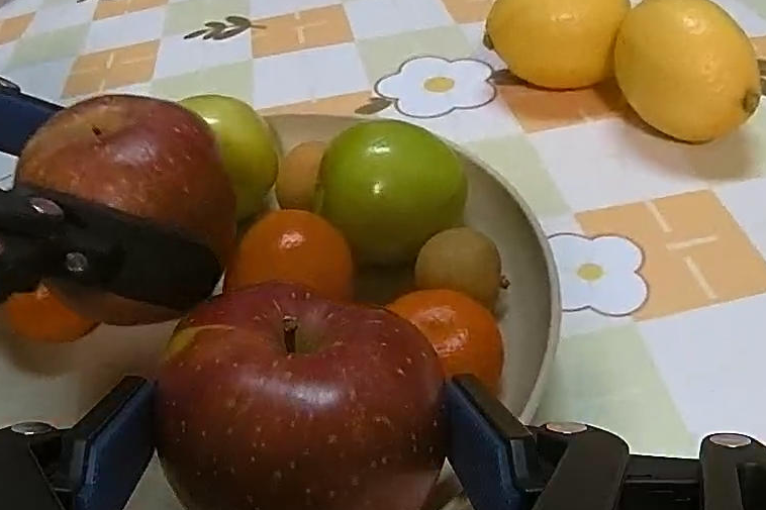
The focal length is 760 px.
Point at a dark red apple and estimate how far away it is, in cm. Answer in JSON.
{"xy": [300, 421], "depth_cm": 11.7}
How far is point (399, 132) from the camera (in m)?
0.228
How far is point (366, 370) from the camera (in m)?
0.124
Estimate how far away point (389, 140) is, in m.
0.226
